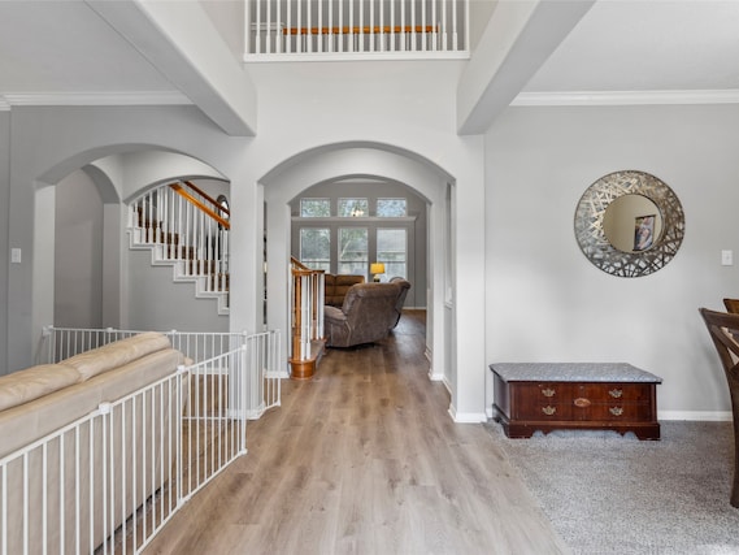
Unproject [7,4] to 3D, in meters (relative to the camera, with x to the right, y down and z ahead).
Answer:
(-2.05, -1.55, 2.28)

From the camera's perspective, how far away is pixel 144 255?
4867 mm

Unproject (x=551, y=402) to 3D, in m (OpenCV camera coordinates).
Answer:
(1.32, 0.90, 2.98)

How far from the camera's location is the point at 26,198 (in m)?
3.40

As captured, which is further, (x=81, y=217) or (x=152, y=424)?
(x=81, y=217)

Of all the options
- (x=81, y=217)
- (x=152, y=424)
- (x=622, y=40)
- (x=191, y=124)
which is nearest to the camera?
(x=152, y=424)

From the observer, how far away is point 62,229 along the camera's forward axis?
4474 mm

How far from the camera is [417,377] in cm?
466

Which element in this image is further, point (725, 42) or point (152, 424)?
point (725, 42)

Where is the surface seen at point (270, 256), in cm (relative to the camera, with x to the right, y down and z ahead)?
(-115, -24, 472)

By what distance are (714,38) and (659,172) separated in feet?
3.30

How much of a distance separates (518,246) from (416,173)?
5.66 ft

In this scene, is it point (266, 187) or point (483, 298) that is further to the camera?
point (266, 187)

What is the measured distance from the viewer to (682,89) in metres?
3.34

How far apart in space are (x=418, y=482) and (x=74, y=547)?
1593 mm

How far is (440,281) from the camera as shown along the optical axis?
4.79 m

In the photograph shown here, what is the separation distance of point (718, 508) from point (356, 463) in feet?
6.20

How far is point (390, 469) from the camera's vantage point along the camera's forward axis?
244cm

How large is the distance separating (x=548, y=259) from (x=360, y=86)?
6.87 feet

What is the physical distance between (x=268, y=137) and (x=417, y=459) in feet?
8.74

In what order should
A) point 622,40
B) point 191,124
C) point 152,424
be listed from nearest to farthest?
1. point 152,424
2. point 622,40
3. point 191,124

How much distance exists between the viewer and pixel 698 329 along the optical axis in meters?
3.36

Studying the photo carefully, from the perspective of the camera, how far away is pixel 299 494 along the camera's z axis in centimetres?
216
